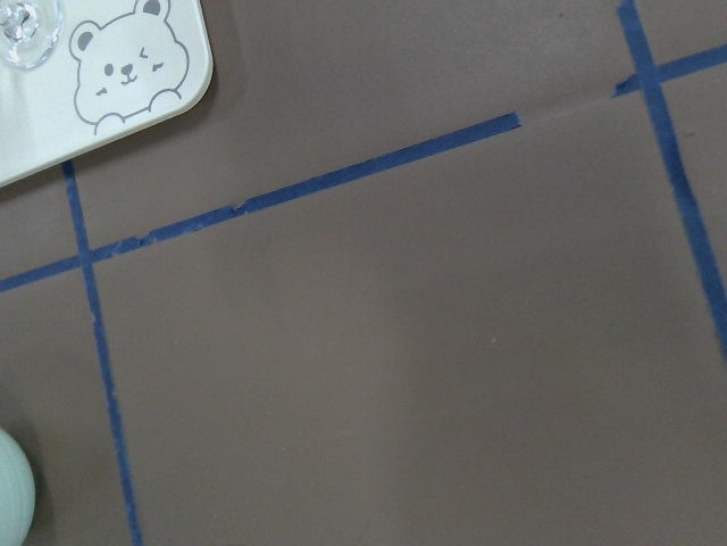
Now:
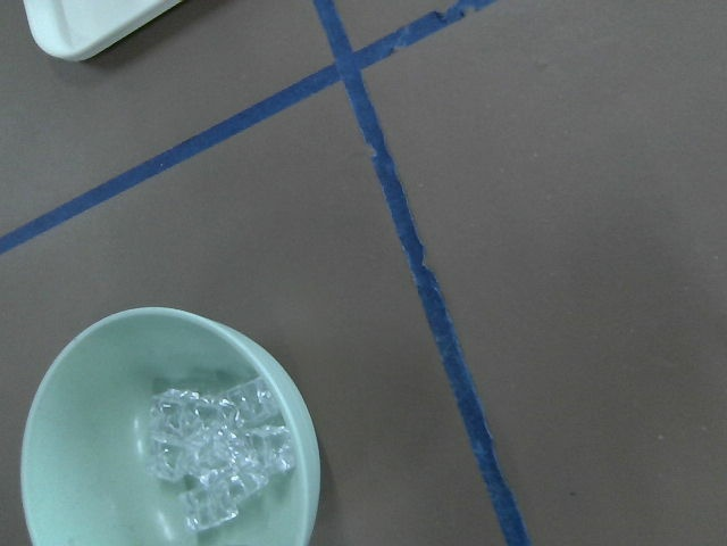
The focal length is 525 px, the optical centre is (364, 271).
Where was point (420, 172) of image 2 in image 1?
[117, 337]
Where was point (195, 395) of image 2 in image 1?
out of view
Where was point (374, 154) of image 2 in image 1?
[94, 319]
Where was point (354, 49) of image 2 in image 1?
[90, 248]
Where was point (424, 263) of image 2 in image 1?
[113, 394]
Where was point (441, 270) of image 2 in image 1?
[121, 400]
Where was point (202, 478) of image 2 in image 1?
out of view
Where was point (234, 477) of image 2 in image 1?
out of view
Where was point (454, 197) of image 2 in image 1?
[133, 357]
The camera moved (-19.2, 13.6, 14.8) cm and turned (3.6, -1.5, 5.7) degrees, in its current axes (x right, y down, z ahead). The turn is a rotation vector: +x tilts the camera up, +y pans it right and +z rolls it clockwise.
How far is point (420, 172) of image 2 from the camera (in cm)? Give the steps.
Same point in image 1: (117, 337)
Lens distortion: small
With the camera's turn undone = (117, 337) rotated by (-3.6, 1.5, -5.7) degrees = (140, 393)
Parallax in x = 140 - 420 = -280 px
Pixels from centre = 140 - 364 = -224 px
Depth = (focal length · move right - pixels from centre · move ahead) / parallax = (525 · (-19.2) - (-224) · 14.8) / (-280) = (-10080 - (-3315.2)) / (-280) = -6764.8 / (-280) = 24.2 cm
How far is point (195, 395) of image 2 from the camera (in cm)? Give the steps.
Same point in image 1: out of view, so can't triangulate
Estimated depth ≈ 26.0 cm
